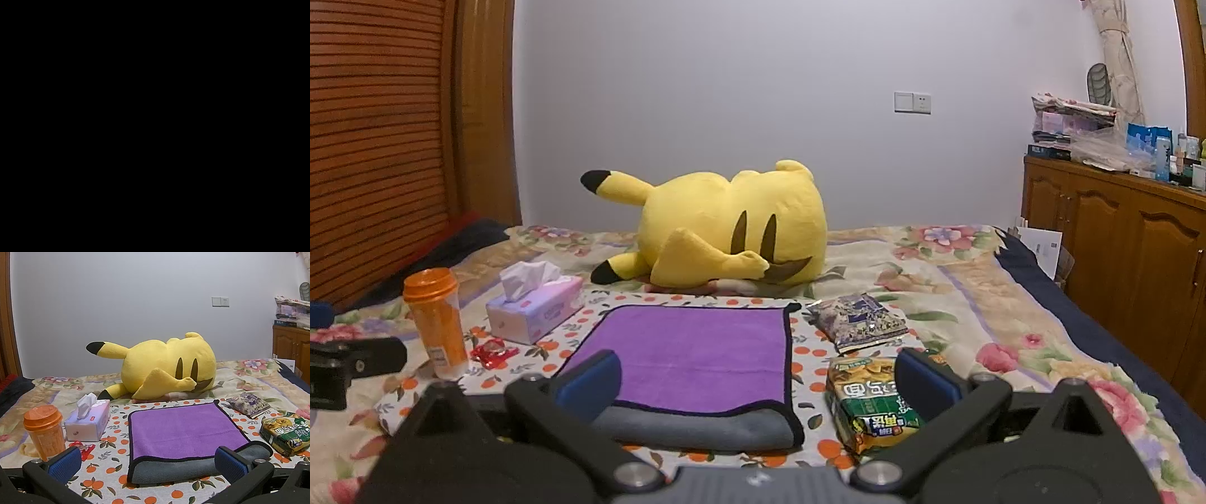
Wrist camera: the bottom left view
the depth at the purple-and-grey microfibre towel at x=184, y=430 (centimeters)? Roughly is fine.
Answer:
Depth: 54 cm.
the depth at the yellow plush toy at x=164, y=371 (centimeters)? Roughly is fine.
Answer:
Depth: 72 cm.
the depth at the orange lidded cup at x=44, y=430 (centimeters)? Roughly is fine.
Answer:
Depth: 34 cm.
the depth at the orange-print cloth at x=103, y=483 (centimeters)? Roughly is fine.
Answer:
Depth: 36 cm.
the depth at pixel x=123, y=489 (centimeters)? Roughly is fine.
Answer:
Depth: 34 cm.
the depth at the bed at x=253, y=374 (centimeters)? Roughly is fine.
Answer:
Depth: 106 cm.
